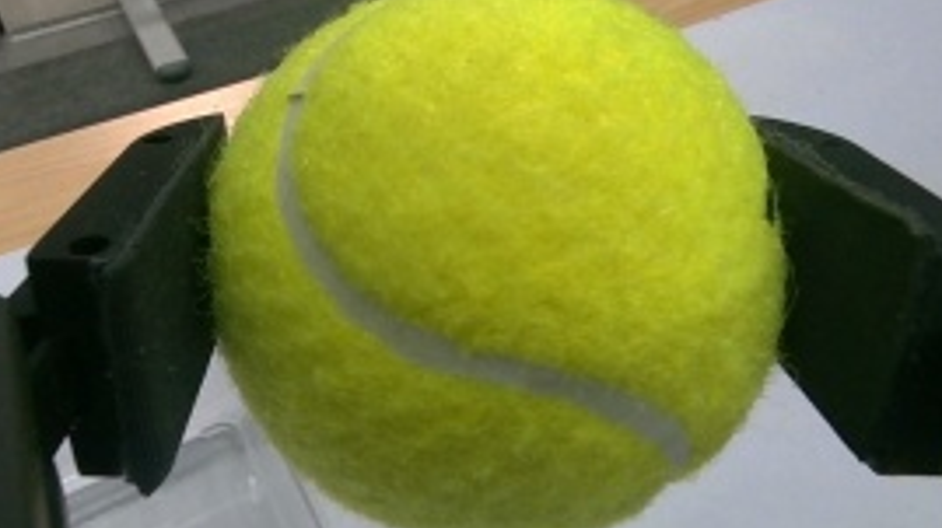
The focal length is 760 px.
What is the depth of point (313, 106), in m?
0.087
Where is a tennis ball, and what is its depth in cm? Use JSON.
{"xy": [499, 257], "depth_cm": 7.7}
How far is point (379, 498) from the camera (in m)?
0.088
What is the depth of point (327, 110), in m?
0.085
